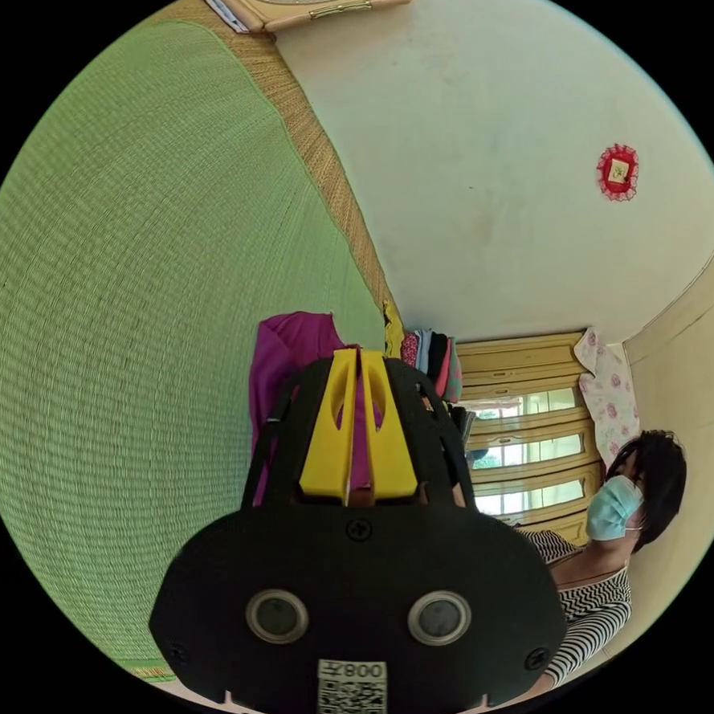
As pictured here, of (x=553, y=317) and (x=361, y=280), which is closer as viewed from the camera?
(x=361, y=280)

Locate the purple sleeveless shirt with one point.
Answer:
(291, 352)

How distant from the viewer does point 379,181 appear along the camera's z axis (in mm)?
656

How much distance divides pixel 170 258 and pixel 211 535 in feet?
0.703

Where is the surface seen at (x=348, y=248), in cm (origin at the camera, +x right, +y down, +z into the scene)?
(-2.6, -31.1, 61.3)

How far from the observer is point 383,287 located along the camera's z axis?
3.533 feet

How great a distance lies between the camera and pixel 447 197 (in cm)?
69.0

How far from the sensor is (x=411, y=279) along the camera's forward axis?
115.5cm

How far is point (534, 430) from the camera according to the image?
4.726 feet

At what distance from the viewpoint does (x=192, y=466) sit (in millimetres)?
161

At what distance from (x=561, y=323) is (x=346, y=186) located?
1935 mm

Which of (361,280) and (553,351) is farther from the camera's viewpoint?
(553,351)

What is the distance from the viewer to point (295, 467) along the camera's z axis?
67 mm

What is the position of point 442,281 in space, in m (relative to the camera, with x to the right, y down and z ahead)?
(0.463, -0.412, 1.152)

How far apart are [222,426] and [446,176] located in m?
0.926

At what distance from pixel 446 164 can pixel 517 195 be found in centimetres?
32.5

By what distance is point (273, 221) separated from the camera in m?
0.298

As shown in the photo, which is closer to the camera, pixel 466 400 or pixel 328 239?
pixel 328 239
